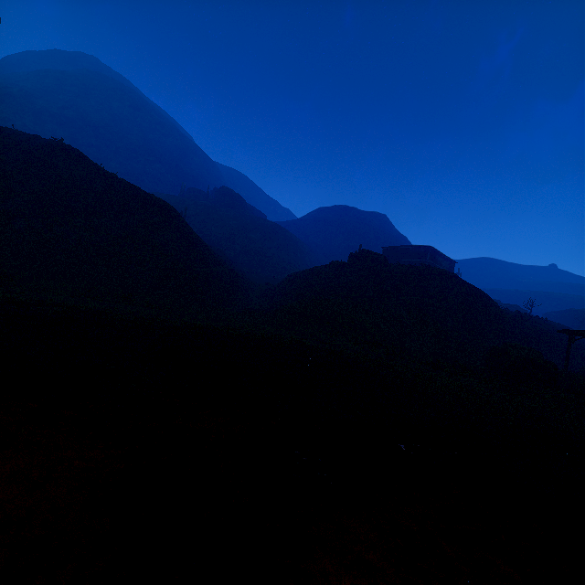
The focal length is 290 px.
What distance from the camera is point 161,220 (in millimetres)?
26453

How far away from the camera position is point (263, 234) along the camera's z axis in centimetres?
6259

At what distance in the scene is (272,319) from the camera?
70.1 ft

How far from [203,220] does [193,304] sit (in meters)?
40.3

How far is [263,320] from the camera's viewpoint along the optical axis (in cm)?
2128

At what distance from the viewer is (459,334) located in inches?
933

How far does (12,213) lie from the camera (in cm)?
1964

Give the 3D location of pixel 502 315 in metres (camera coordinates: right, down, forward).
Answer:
(19.10, 2.12, 26.62)

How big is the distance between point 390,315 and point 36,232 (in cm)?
2605

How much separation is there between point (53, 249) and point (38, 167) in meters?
9.15

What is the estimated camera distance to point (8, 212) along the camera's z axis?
19.6 m

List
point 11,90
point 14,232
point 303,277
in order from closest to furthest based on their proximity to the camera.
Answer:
point 14,232 → point 303,277 → point 11,90

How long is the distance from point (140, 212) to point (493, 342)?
105ft

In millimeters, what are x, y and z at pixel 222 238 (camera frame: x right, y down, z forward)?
(-13776, -10715, 57625)

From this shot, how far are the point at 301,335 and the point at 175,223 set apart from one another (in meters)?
17.7

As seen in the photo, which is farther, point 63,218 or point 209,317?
point 63,218

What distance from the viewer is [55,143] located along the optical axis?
91.6ft

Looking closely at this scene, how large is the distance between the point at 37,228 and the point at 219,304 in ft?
44.9

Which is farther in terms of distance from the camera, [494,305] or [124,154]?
[124,154]

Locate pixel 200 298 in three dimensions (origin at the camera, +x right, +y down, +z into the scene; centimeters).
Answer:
(-784, 51, 2495)

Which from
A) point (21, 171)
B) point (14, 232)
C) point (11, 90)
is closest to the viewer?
point (14, 232)

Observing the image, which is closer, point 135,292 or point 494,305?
point 135,292

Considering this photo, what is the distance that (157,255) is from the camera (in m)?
24.3
